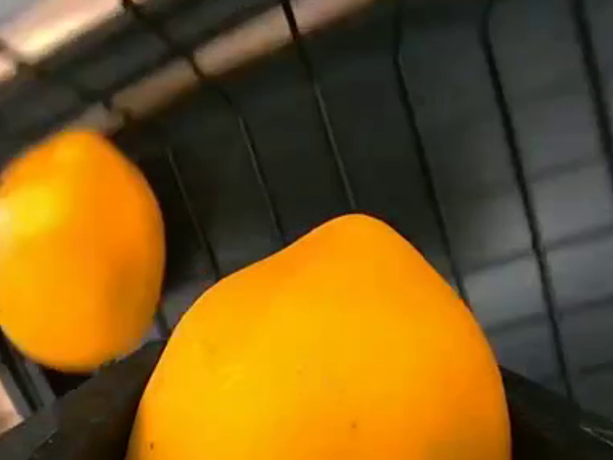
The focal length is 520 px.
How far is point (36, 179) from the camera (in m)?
0.156
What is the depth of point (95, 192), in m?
0.157
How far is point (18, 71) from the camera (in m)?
0.188
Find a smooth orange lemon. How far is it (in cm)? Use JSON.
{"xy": [74, 245], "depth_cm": 15.7}
